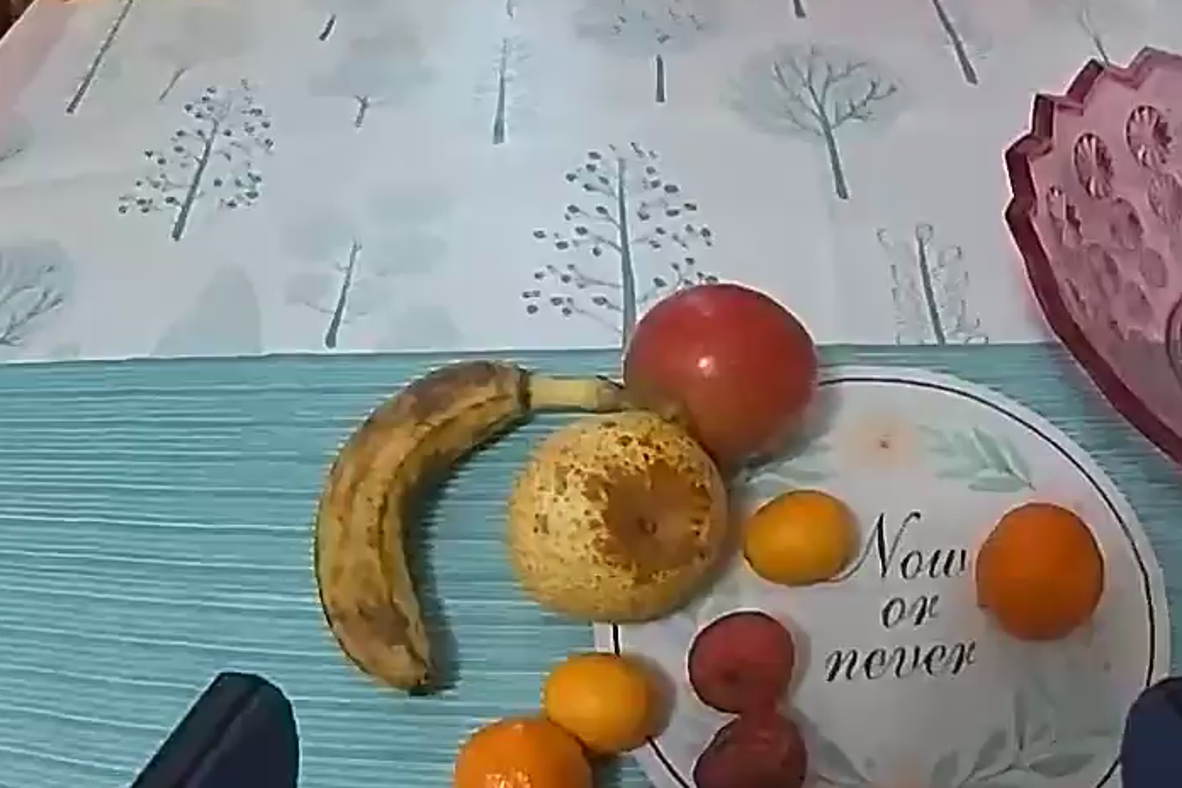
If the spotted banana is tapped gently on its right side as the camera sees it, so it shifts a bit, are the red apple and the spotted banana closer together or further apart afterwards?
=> Further apart.
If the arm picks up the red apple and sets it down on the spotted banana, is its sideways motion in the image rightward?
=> No.
